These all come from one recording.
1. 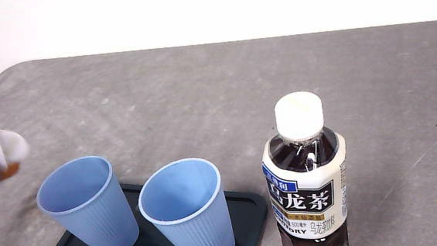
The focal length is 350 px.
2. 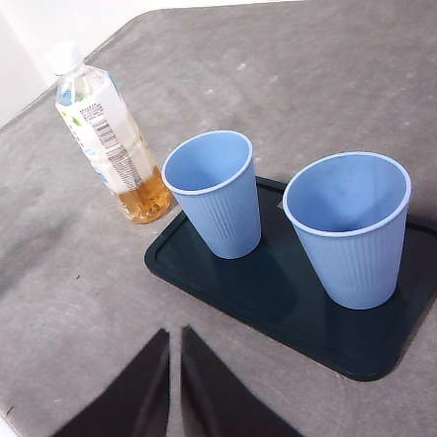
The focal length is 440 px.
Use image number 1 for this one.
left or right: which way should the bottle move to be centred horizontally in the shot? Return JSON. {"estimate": "left"}
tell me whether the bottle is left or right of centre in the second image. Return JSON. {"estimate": "left"}
